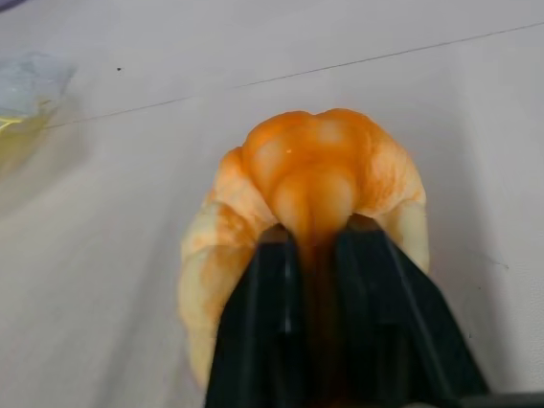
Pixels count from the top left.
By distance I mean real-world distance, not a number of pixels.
Straight-line distance, pixel [166, 216] to pixel [90, 343]: 6.0 cm.
The estimated depth of pixel [166, 216] from the camera is 17.4 cm.
The additional distance from the camera to pixel [320, 121], beyond pixel [332, 370], is 2.8 cm.
